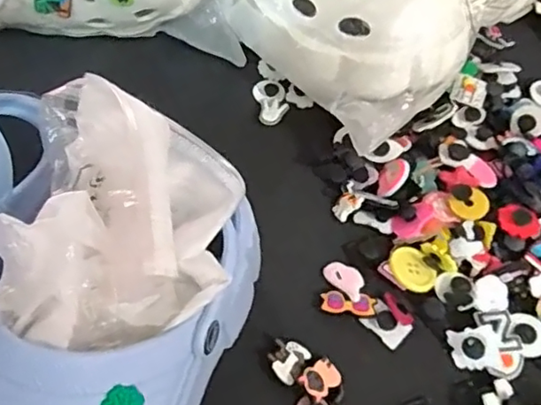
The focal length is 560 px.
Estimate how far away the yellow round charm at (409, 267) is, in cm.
34.8
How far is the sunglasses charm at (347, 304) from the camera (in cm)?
33.9
